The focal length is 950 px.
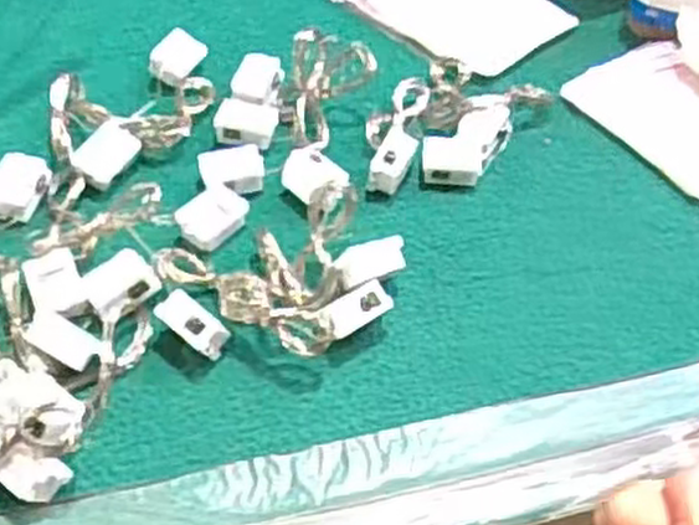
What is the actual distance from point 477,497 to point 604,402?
66 millimetres

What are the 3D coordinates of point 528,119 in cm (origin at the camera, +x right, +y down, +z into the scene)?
(9.0, -7.2, 47.4)

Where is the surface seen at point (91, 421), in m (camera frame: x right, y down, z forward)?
(-0.096, 0.059, 0.361)

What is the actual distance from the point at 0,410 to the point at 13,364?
0.92 inches

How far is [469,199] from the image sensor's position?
43.9 cm

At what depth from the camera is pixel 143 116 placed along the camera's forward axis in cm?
45.1

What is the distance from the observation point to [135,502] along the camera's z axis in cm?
34.5

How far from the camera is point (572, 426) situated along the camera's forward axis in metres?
0.362

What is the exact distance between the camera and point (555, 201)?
0.440 metres

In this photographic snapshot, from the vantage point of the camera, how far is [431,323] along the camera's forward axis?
39.3 cm

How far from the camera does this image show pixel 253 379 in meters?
0.377

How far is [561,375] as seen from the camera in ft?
1.238

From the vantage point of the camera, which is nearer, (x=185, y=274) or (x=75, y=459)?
(x=75, y=459)

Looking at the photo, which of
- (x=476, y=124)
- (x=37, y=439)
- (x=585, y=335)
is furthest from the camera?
(x=476, y=124)

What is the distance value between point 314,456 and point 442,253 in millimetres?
112

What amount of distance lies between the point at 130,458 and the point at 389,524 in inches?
3.86

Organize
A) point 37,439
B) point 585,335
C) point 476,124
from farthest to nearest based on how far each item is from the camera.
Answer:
point 476,124 > point 585,335 > point 37,439

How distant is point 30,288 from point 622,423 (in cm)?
24.0

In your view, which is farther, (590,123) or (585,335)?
(590,123)

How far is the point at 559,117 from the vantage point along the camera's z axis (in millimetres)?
473

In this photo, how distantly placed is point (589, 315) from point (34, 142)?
27.3cm

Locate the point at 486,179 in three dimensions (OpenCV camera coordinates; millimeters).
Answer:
(65, -40, 446)

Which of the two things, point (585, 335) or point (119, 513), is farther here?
point (585, 335)
